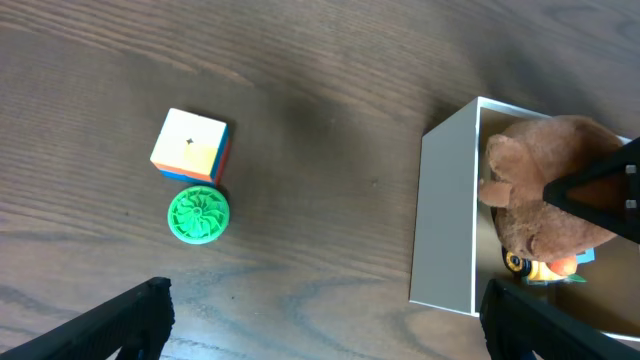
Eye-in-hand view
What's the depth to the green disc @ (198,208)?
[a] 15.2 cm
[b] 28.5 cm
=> [b]
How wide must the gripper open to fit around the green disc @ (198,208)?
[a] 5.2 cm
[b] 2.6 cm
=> [a]
